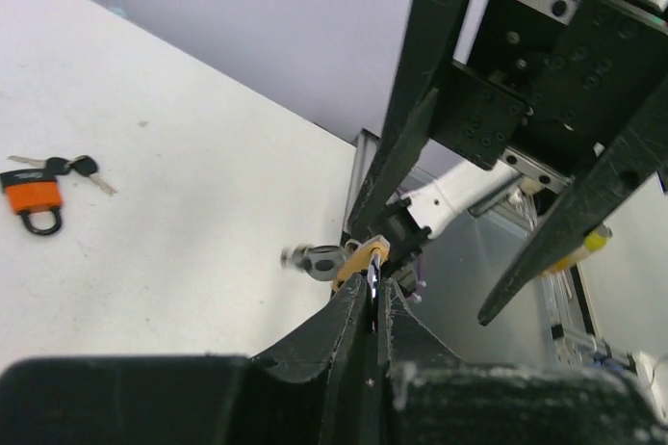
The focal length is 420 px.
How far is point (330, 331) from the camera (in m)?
0.092
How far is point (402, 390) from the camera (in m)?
0.032
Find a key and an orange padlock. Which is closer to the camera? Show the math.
Key: at (83, 164), depth: about 48.1 cm
Orange padlock: at (29, 183), depth: about 42.8 cm
Depths: 42.8 < 48.1
Closer to the camera: orange padlock
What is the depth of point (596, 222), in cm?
15.9
